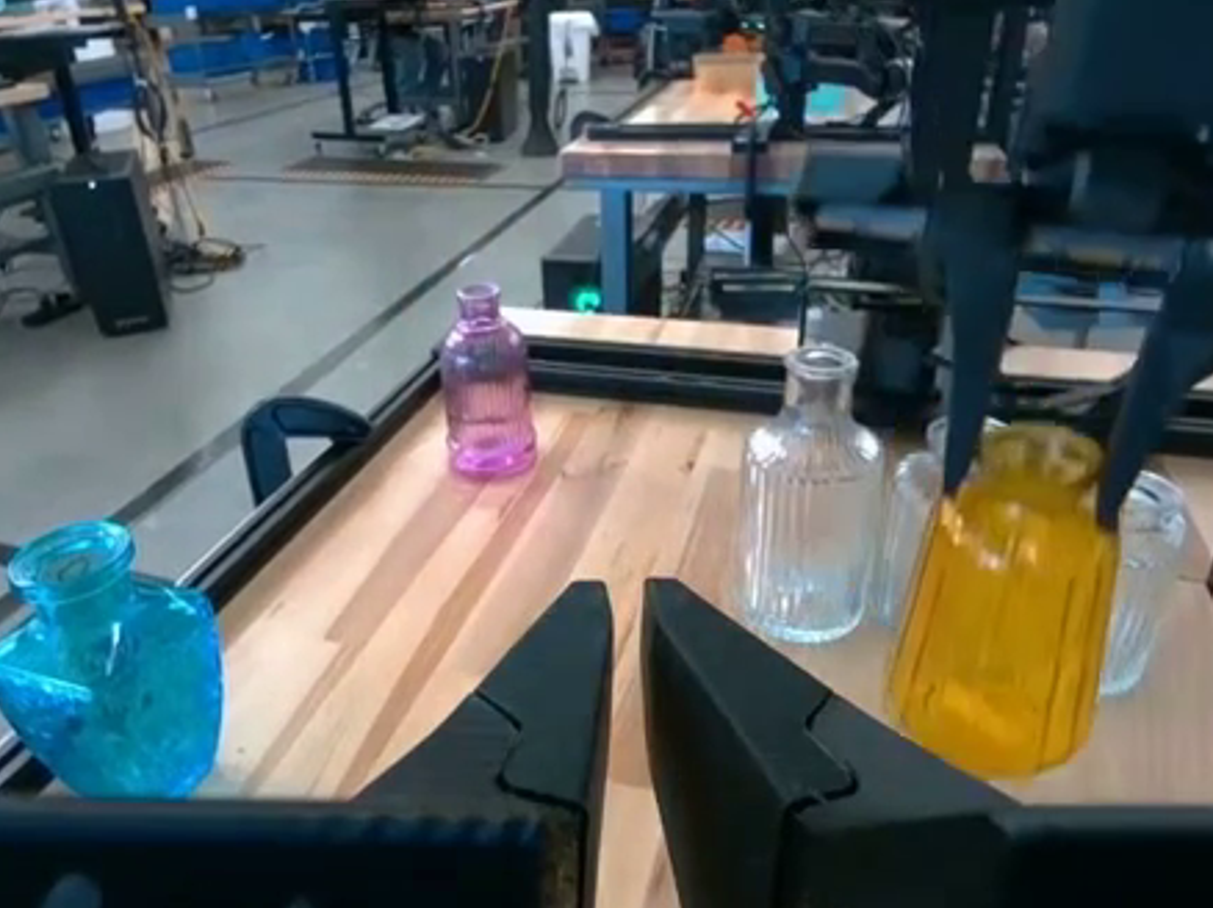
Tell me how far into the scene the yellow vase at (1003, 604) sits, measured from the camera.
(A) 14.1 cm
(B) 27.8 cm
B

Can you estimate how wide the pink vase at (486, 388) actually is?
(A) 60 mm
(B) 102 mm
A

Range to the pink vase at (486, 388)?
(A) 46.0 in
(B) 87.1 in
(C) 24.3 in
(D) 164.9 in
C

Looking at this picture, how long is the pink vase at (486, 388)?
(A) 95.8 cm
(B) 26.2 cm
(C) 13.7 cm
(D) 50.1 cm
C

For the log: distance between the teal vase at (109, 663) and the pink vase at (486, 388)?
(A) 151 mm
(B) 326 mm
B

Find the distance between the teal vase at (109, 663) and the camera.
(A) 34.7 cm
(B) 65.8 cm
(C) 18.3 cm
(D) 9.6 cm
A

